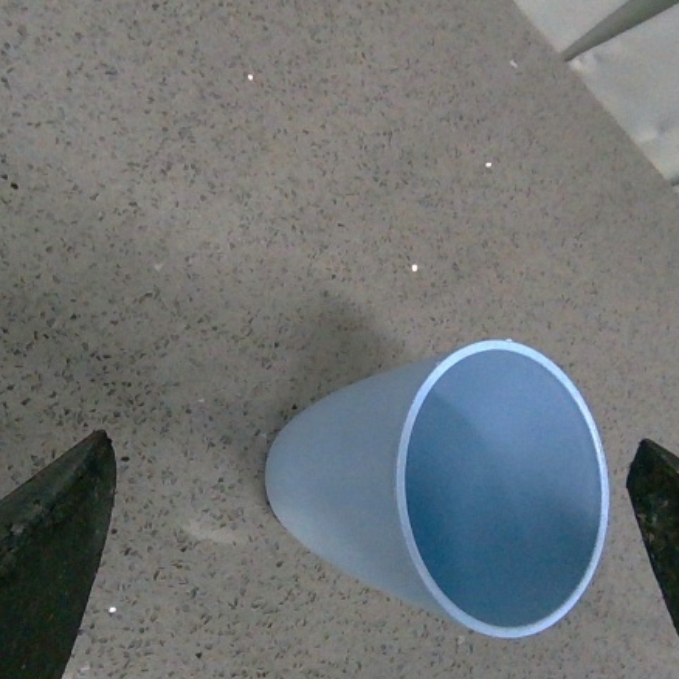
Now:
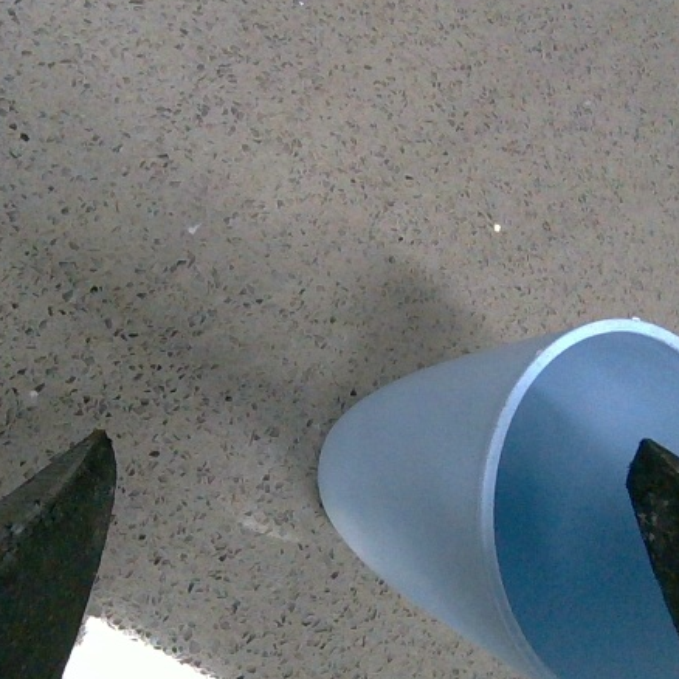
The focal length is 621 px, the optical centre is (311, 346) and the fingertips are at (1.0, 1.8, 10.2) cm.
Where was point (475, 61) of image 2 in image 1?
[395, 128]
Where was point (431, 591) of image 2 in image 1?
[362, 558]
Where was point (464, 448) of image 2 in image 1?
[380, 445]
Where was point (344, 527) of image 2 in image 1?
[288, 519]
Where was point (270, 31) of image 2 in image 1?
[224, 100]
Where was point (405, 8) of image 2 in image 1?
[337, 83]
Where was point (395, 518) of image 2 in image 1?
[329, 507]
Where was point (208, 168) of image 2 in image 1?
[171, 214]
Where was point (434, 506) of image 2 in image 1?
[360, 493]
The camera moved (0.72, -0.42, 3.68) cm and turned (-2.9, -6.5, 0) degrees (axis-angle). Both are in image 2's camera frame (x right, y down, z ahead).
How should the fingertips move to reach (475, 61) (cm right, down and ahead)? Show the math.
Same point in image 1: (395, 128)
Lens distortion: small
With the camera's turn undone = (395, 128) rotated by (2.9, 6.5, 0) degrees = (471, 87)
Parallax in y = 87 − 61 = 26 px
Pixels from centre = 87 − 346 = -259 px
Depth = (focal length × move down − pixels from centre × move ahead) ÷ parallax = (621 × (-0.42) − (-259) × 3.68) ÷ 26 = (-260.82 − (-953.12)) ÷ 26 = 692.3 ÷ 26 = 26.6 cm
Right of the camera = (x − centre x) × depth ÷ focal length = (475 − 311) × 26.6 ÷ 621 = 7.0 cm
Down from the camera = (y − centre y) × depth ÷ focal length = (61 − 346) × 26.6 ÷ 621 = -12.2 cm
From the fingertips = (right, down, depth) − fingertips = (7.0, -12.2, 26.6) − (1.0, 1.8, 10.2) = (6.0, -14.0, 16.4) cm
Between the fingers? no
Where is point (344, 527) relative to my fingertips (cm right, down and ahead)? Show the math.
Same point in image 1: (288, 519)
Lens distortion: small
With the camera's turn undone = (288, 519) rotated by (2.9, 6.5, 0) degrees = (358, 486)
Parallax in y = 486 − 527 = -41 px
Pixels from centre = 486 − 346 = 140 px
Depth = (focal length × move down − pixels from centre × move ahead) ÷ parallax = (621 × (-0.42) − 140 × 3.68) ÷ (-41) = (-260.82 − 515.2) ÷ (-41) = -776.02 ÷ (-41) = 18.9 cm
Right of the camera = (x − centre x) × depth ÷ focal length = (344 − 311) × 18.9 ÷ 621 = 1.0 cm
Down from the camera = (y − centre y) × depth ÷ focal length = (527 − 346) × 18.9 ÷ 621 = 5.5 cm
From the fingertips = (right, down, depth) − fingertips = (1.0, 5.5, 18.9) − (1.0, 1.8, 10.2) = (0.0, 3.7, 8.7) cm
Between the fingers? no
